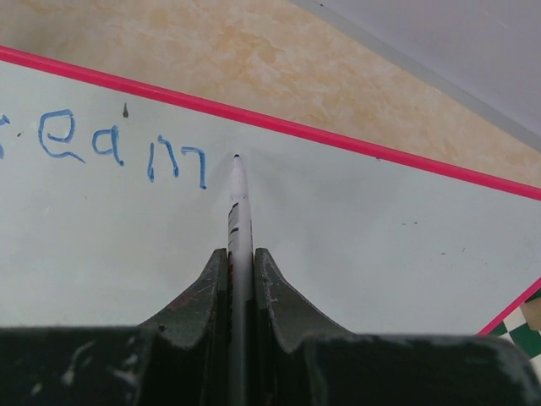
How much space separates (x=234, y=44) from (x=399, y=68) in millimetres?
215

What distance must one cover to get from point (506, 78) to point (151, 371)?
545 mm

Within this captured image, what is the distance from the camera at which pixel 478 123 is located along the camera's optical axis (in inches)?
19.07

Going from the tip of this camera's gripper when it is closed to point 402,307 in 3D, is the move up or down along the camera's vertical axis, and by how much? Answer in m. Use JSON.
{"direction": "down", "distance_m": 0.054}

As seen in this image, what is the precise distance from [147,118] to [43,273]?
150mm

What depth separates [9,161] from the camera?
0.20 meters

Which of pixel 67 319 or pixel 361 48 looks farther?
pixel 361 48

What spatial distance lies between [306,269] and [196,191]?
0.298ft

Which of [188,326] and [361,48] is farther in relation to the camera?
[361,48]

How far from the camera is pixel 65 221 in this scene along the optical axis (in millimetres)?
222

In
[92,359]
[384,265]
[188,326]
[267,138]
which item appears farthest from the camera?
[384,265]

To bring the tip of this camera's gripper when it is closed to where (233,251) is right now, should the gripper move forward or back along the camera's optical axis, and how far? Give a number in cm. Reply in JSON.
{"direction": "back", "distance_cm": 2.0}

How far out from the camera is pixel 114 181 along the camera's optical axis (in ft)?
0.67

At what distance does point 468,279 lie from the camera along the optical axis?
0.25 metres

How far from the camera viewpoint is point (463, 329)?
28.5 cm

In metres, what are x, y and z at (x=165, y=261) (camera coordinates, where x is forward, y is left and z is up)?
(0.242, 0.071, -0.039)

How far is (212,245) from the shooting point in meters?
0.23

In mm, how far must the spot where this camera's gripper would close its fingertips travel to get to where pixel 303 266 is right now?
102

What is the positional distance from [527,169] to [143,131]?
1.636 ft

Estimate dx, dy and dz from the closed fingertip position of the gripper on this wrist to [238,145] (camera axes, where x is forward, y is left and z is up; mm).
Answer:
(43, 6, 52)

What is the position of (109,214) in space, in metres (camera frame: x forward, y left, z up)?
(0.218, 0.098, -0.007)

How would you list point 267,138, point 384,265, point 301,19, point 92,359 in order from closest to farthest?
point 92,359
point 267,138
point 384,265
point 301,19

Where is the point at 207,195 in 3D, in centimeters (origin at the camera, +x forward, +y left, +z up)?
(21.0, 3.7, 0.4)

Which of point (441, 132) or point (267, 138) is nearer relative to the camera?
point (267, 138)

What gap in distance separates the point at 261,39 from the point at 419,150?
0.24 meters

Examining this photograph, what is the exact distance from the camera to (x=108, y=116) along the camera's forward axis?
7.17 inches

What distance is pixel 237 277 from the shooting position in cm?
10.5
